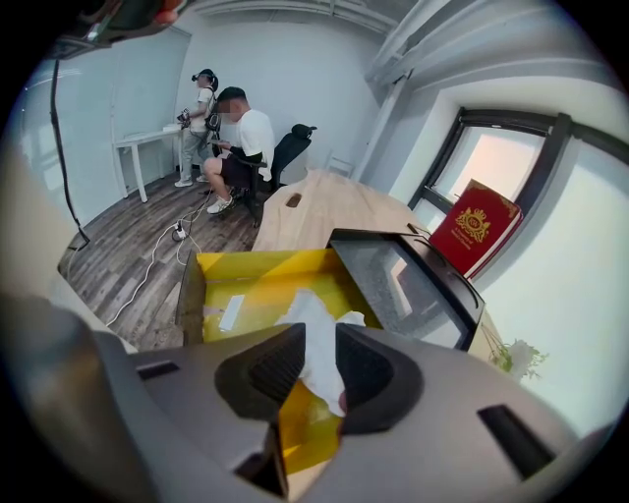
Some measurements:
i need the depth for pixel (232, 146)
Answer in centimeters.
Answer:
90.9 centimeters.
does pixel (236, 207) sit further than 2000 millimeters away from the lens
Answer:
No.
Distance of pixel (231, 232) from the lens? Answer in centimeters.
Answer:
126.7 centimeters.
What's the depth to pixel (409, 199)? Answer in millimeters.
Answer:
1303 millimeters.
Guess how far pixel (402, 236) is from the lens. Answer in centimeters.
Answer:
25.4 centimeters.
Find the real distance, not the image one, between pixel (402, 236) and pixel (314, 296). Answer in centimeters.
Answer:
19.5 centimeters.
